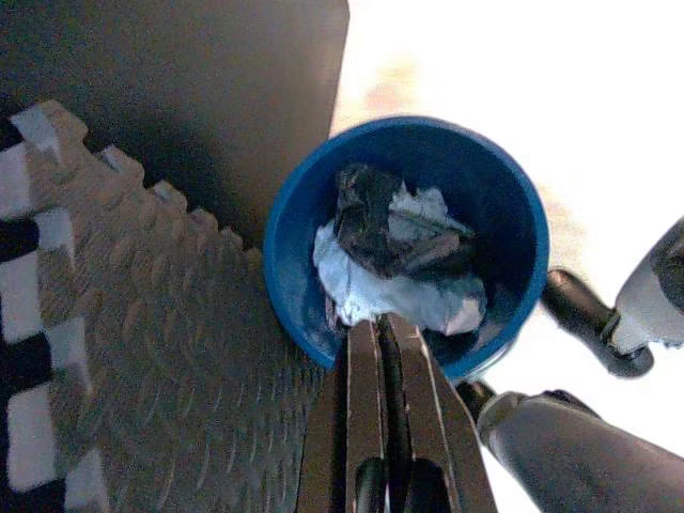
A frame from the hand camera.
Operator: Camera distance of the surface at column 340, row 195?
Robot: 52.9 centimetres
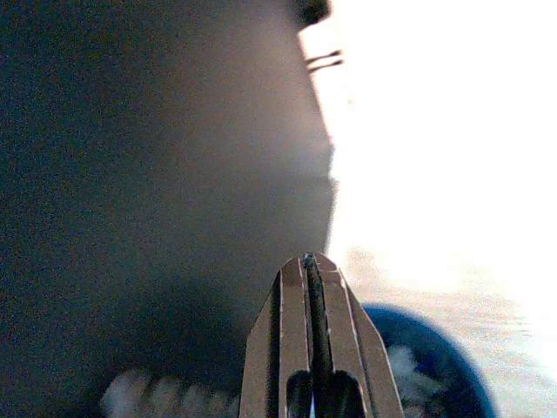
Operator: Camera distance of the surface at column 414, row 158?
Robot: 88.4 centimetres
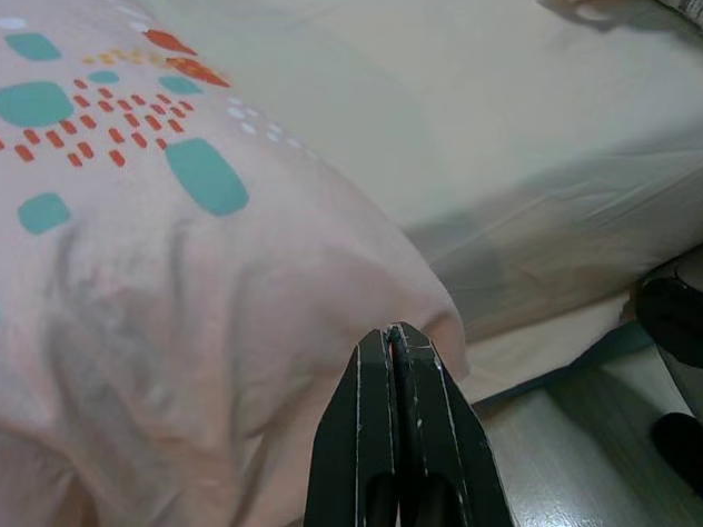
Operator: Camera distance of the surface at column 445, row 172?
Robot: 29.2 centimetres
